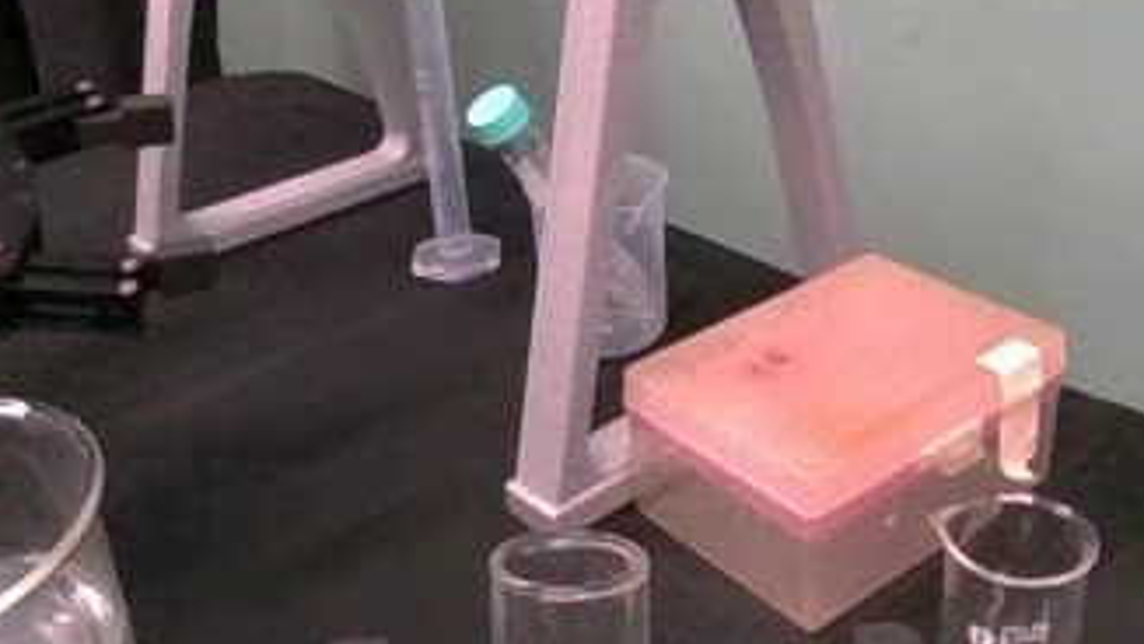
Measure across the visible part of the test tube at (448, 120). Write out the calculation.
True size ≈ 11.6 cm
Edge pixels: (445, 21), (455, 280)
Size in pixels = √((455 − 445)² + (280 − 21)²) = 259 px
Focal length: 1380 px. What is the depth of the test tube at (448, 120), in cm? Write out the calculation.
Distance from the camera = focal length × true size / size in pixels = 1380 × 11.6 / 259 = 61.8 cm
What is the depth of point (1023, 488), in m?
0.437
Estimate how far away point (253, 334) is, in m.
0.586
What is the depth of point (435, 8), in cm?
58.9
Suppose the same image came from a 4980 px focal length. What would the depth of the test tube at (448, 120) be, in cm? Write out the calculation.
Distance from the camera = focal length × true size / size in pixels = 4980 × 11.6 / 259 = 223.0 cm
